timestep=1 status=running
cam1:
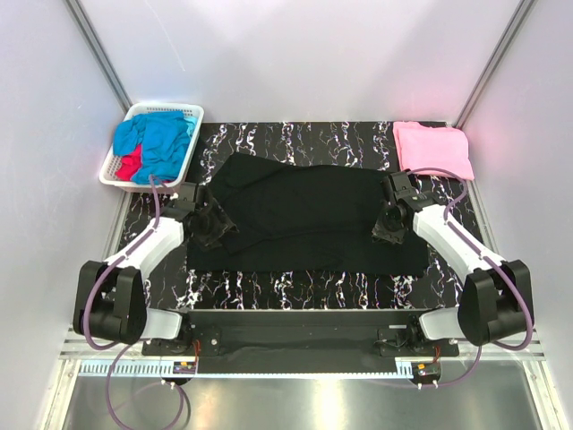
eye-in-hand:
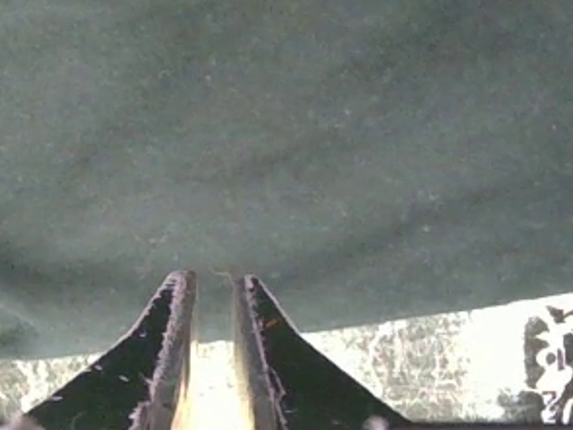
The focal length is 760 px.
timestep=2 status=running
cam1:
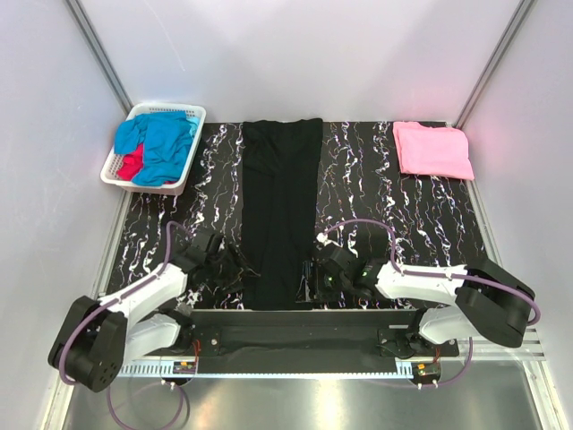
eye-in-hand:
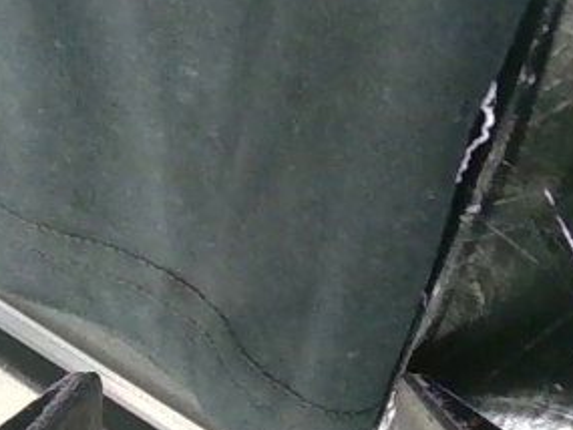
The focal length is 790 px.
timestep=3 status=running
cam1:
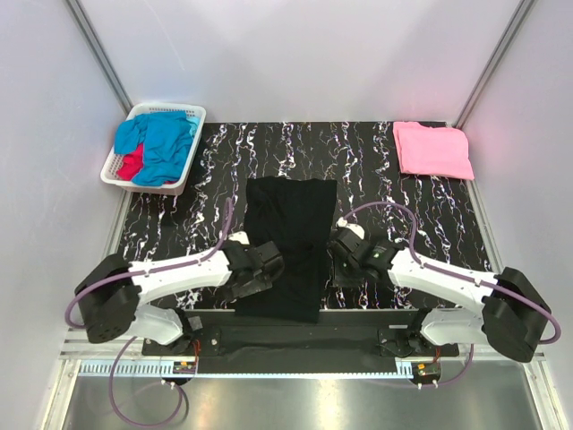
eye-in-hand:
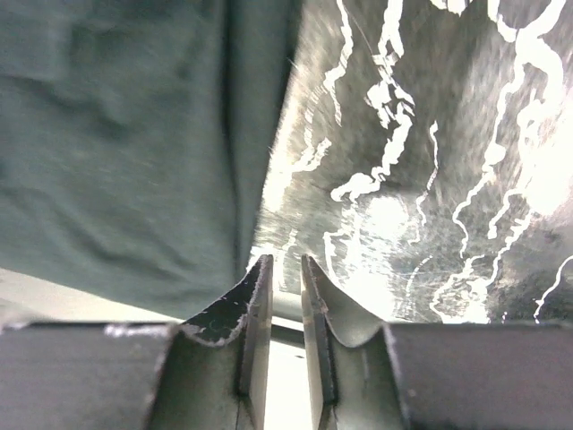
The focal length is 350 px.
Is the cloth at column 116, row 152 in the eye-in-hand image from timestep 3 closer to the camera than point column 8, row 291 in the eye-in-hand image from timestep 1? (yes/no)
yes
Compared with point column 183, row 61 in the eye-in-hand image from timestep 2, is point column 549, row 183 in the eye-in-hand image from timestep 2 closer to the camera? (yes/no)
yes
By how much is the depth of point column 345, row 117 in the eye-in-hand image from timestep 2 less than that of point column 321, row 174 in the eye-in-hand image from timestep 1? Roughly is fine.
4 inches
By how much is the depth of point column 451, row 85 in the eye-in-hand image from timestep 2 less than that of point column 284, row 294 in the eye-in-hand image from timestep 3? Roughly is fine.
4 inches
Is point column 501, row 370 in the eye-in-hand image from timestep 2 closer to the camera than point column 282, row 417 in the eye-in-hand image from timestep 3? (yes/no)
yes
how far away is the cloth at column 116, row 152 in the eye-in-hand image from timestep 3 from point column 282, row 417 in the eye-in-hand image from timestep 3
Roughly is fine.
9 inches
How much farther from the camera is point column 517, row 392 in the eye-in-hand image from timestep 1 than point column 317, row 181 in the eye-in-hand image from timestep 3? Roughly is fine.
3 inches
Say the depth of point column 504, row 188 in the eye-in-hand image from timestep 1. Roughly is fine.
9 inches
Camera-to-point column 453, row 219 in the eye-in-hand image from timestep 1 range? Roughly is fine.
9 inches
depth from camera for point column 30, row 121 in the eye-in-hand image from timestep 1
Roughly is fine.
9 inches
